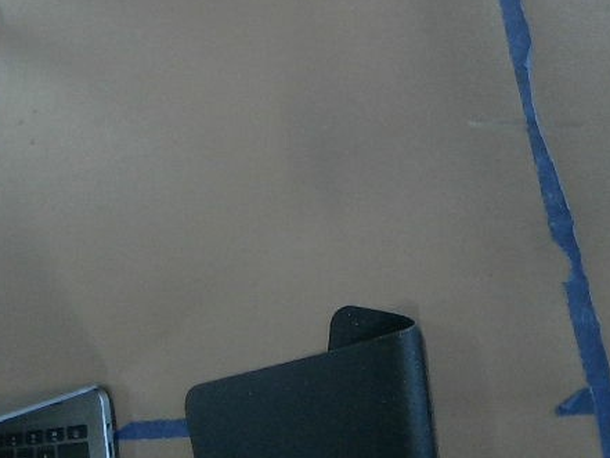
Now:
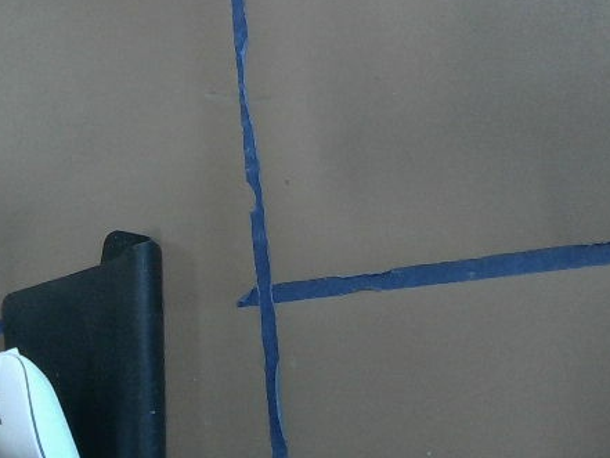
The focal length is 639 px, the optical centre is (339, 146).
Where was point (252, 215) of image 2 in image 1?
[568, 287]
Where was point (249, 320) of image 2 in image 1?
[580, 434]
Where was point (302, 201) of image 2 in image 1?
out of view
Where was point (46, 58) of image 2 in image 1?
[222, 86]
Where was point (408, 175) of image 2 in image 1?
out of view
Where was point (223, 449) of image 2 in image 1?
out of view
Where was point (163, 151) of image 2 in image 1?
[411, 200]
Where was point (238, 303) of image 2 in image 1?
[559, 410]
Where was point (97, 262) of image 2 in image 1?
[323, 347]
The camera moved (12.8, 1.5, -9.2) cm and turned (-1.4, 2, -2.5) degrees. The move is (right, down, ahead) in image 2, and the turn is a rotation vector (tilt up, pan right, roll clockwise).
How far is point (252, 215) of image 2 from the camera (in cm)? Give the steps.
Same point in image 1: (568, 287)
Lens distortion: small
With the camera's turn undone = (568, 287) rotated by (1.4, -2, 2.5) degrees = (536, 278)
Shift in x = 536 - 252 = 284 px
Pixels from centre = 536 - 339 = 197 px
Depth = (focal length * move right - pixels from centre * move ahead) / shift = (639 * 12.8 - 197 * (-9.2)) / 284 = (8179.2 - (-1812.4)) / 284 = 9991.6 / 284 = 35.2 cm
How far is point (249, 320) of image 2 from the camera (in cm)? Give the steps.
Same point in image 1: (580, 434)
Lens distortion: small
With the camera's turn undone = (580, 434) rotated by (1.4, -2, 2.5) degrees = (540, 422)
Shift in x = 540 - 249 = 291 px
Pixels from centre = 540 - 339 = 201 px
Depth = (focal length * move right - pixels from centre * move ahead) / shift = (639 * 12.8 - 201 * (-9.2)) / 291 = (8179.2 - (-1849.2)) / 291 = 10028.4 / 291 = 34.5 cm
